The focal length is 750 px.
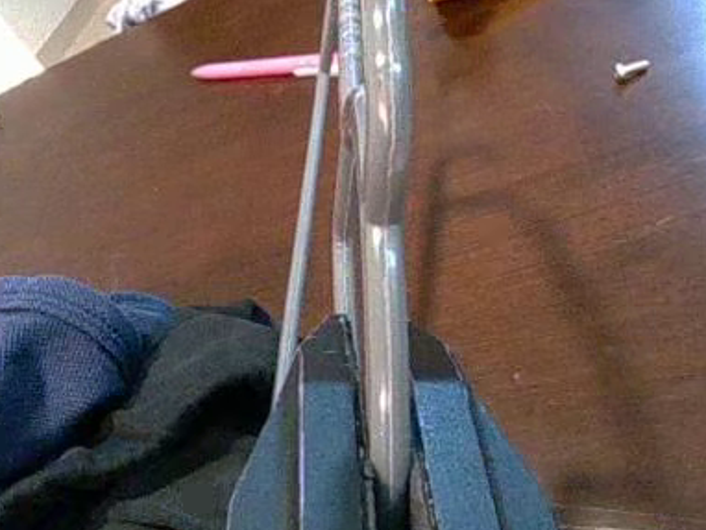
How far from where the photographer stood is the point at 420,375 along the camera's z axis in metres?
0.09

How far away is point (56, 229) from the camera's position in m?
0.46

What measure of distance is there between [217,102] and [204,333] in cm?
29.5

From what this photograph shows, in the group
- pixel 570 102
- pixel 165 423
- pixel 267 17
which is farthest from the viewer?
pixel 267 17

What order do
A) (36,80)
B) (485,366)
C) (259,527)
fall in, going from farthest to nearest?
(36,80), (485,366), (259,527)

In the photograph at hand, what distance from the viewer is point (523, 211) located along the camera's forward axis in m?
0.29

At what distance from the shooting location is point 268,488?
0.07m

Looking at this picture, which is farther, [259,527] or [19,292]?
[19,292]

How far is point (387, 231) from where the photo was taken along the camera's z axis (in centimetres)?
8.3

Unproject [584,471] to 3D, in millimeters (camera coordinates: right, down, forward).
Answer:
(67, 59, 216)

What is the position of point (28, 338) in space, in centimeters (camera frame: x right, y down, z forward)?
(-9.3, 2.1, 20.2)

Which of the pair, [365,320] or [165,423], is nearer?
[365,320]

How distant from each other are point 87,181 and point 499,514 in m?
0.47

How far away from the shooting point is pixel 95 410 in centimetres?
20.2

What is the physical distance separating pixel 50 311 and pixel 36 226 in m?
0.30

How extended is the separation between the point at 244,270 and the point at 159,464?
0.16 meters

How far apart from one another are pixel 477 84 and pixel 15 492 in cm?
27.7

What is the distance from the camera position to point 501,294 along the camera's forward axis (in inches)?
10.67

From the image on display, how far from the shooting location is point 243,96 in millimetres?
466

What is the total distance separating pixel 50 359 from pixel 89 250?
23.0cm

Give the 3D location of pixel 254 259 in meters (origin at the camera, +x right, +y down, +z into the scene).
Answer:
(-0.047, -0.003, 0.345)

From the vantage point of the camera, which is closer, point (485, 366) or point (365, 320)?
point (365, 320)

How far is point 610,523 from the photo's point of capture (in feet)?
0.67
